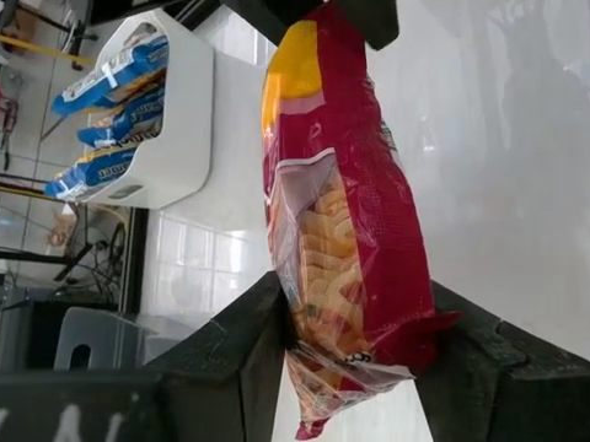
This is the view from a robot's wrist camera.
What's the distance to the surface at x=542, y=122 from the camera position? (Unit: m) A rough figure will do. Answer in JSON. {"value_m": 0.20}
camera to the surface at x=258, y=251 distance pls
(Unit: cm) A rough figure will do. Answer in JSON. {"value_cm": 34}
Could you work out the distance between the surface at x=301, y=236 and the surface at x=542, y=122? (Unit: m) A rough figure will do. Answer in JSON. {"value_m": 0.18}
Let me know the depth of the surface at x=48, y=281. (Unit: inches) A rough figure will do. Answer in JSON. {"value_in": 115}
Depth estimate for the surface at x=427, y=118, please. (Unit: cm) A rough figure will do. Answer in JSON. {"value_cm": 25}
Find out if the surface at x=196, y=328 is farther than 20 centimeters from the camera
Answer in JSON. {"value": true}
